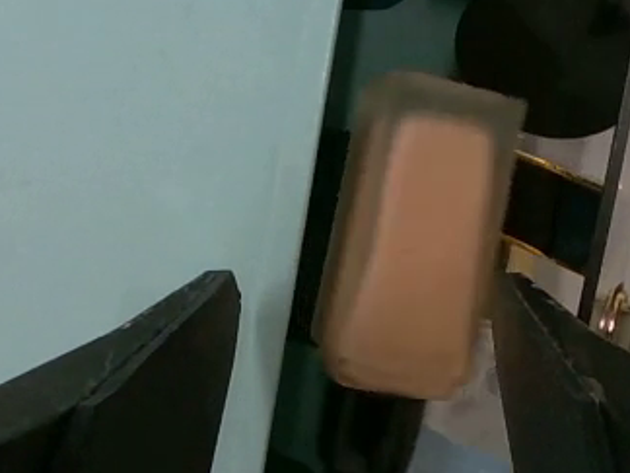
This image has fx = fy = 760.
**Tell me the distance between the camera and the surface at (x=6, y=454).
A: 6.8 centimeters
B: 13.4 centimeters
C: 3.4 centimeters**
A

**Which has the lower depth value, the surface at (x=199, y=189) or the surface at (x=601, y=20)?
A: the surface at (x=199, y=189)
B: the surface at (x=601, y=20)**
B

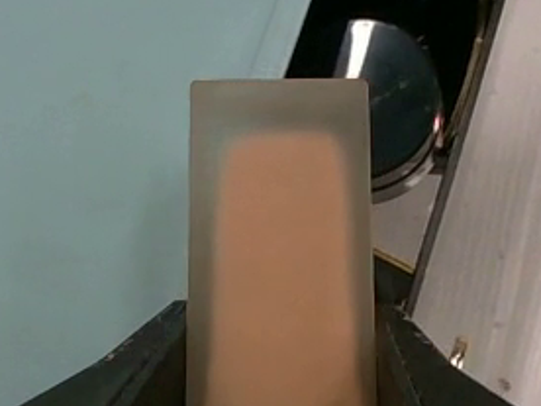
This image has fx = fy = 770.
**Tell me the distance between the camera and the surface at (x=151, y=67).
A: 10.0 centimeters
B: 19.6 centimeters**
B

**Which has the lower depth value, the surface at (x=114, y=326) or the surface at (x=469, y=183)?
A: the surface at (x=469, y=183)
B: the surface at (x=114, y=326)**
B

